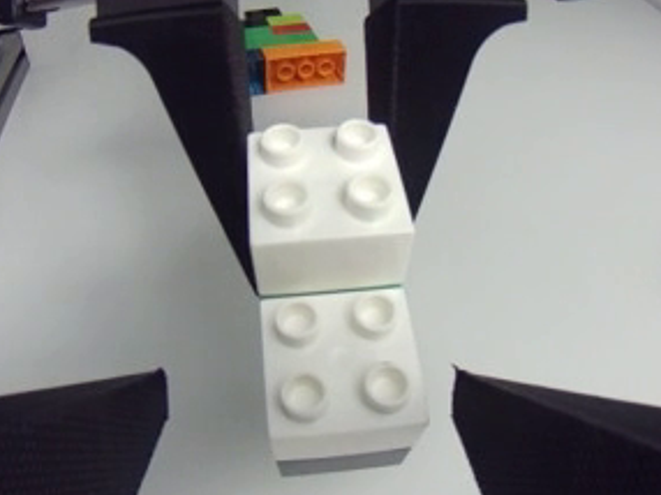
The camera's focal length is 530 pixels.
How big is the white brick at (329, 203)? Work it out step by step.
Actual span ≈ 3.5 cm
Edges: (324, 129), (335, 288)
Span in pixels = √((335 - 324)² + (288 - 129)²) = 159 px
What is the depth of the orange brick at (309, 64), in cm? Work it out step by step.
Actual span ≈ 5.9 cm
Edges: (266, 70), (342, 61)
Span in pixels = √((342 - 266)² + (70 - 61)²) = 77 px
Depth = focal length · actual span / span in pixels = 530 · 5.9 / 77 = 40.6 cm
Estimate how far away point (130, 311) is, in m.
0.258
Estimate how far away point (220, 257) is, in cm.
28.4
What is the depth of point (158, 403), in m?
0.105
